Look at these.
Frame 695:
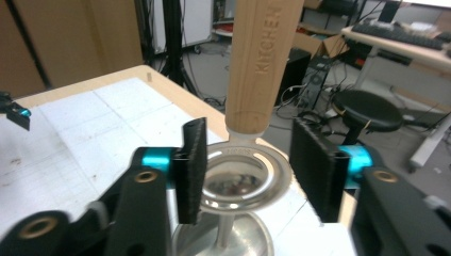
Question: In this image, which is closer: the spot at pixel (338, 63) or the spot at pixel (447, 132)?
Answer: the spot at pixel (447, 132)

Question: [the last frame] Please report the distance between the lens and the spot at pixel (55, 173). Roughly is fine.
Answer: 0.4 m

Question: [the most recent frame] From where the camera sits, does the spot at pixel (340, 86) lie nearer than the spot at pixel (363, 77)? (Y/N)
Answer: N

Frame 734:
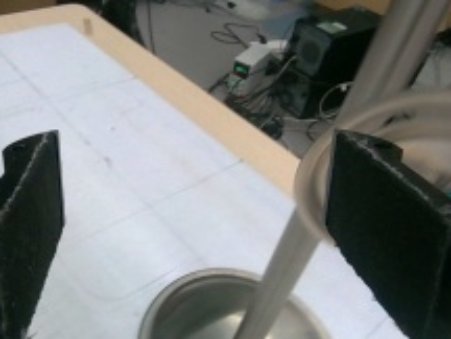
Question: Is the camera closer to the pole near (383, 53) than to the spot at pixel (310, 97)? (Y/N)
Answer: Y

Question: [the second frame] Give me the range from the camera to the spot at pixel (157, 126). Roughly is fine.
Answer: 0.5 m

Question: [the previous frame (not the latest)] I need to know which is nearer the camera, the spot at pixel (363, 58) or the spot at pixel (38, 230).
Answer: the spot at pixel (38, 230)

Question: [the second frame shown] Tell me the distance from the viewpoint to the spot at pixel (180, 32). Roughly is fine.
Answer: 2.3 m

